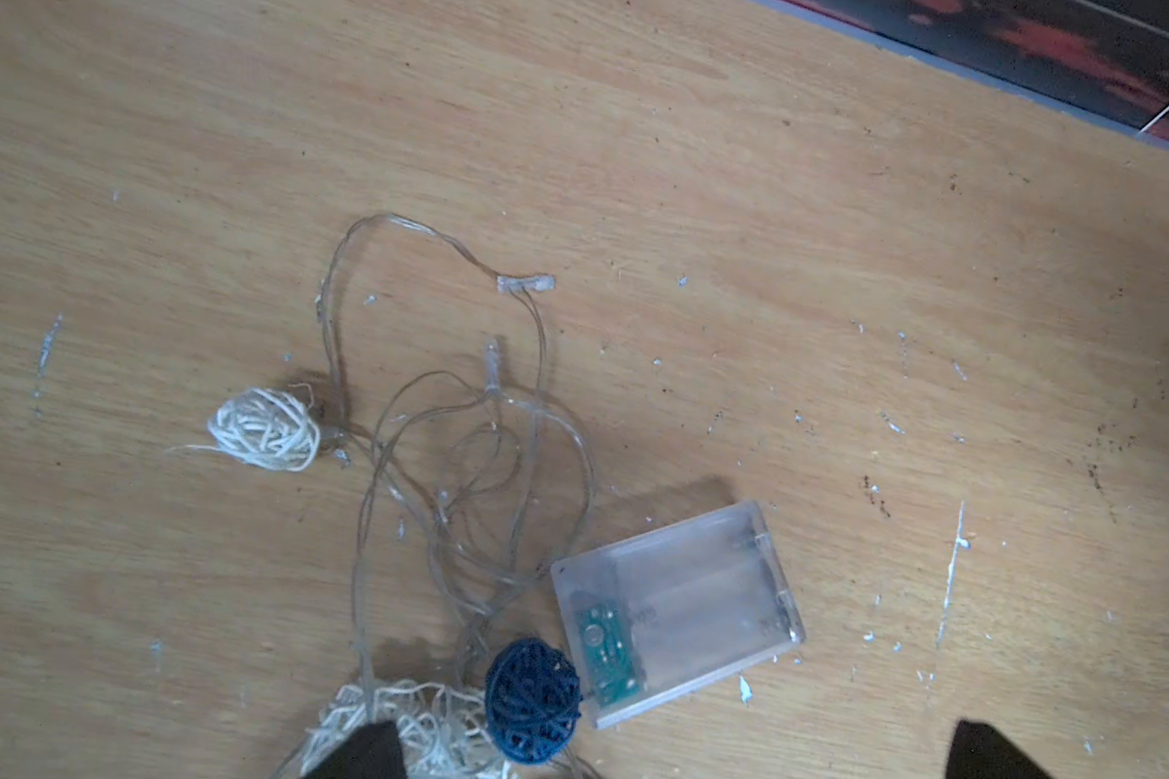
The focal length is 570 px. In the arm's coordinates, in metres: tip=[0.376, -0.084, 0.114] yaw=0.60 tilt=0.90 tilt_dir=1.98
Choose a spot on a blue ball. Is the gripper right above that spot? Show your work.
Blue ball: at (530, 697)
Spot straight below the gripper: (586, 721)
Offset right in the picture ~ -0.020 m
Offset up in the picture ~ 0.008 m
Picture right, in the arm's axes = (cos(yaw), sin(yaw)) = (cos(0.60), sin(0.60)) = (0.825, 0.565)
Picture up, in the arm's axes = (-sin(yaw), cos(yaw)) = (-0.565, 0.825)
Move = offset right * picture right + offset up * picture up = -0.020 * (0.825, 0.565) + 0.008 * (-0.565, 0.825) = (-0.021, -0.005) m
Goal = tip + move = (0.376, -0.084) + (-0.021, -0.005) = (0.355, -0.089) m
Length of the move = sqrt((-0.021)**2 + (-0.005)**2) = 0.022 m
Lined up (within 0.02 m)? 0.022 >= 0.02, so no
